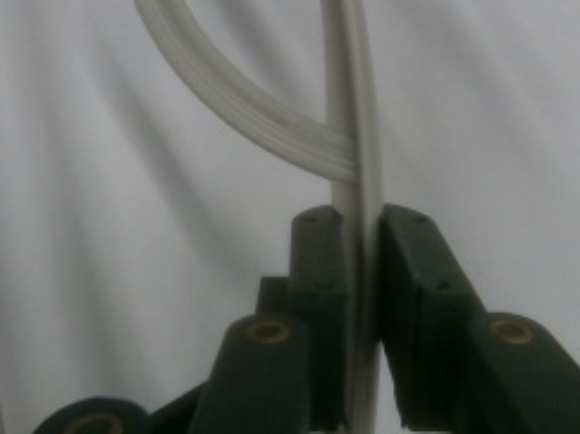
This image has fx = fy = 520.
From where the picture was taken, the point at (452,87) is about 173 millimeters away.
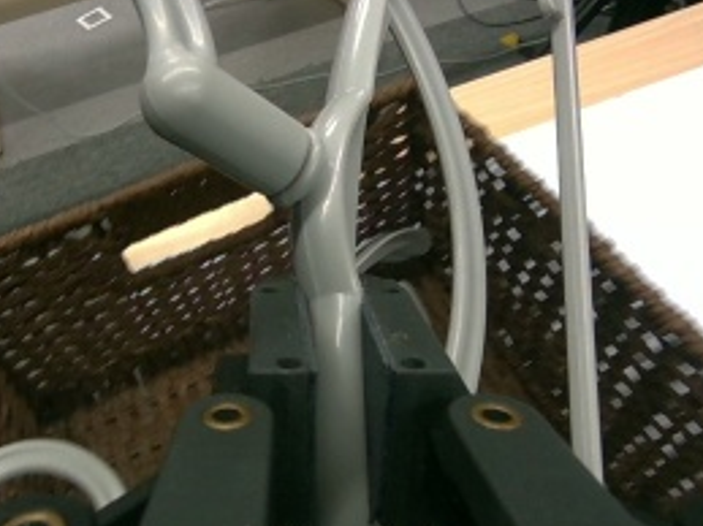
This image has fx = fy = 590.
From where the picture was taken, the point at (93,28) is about 1905 millimeters away.
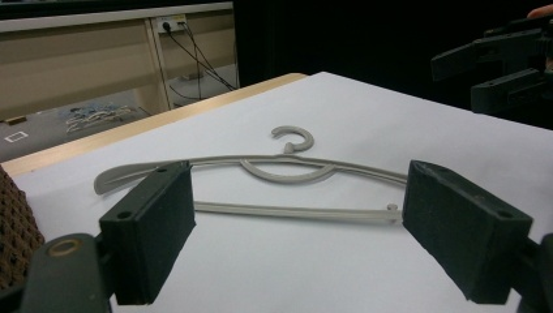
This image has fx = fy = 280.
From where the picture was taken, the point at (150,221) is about 70 millimeters away.
